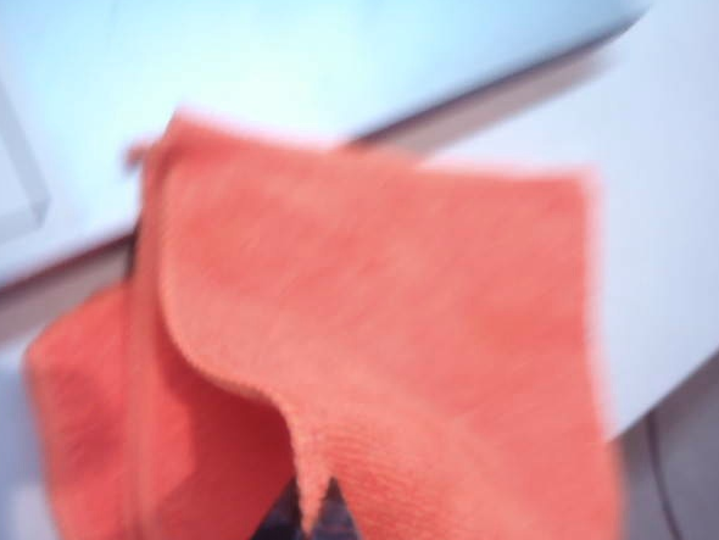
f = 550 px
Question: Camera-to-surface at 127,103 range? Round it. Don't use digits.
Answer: sixteen centimetres

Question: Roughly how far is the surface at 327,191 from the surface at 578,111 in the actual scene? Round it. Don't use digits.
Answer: thirteen centimetres

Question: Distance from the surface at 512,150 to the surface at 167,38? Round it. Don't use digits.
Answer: thirteen centimetres

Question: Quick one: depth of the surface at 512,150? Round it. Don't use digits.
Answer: twenty-two centimetres

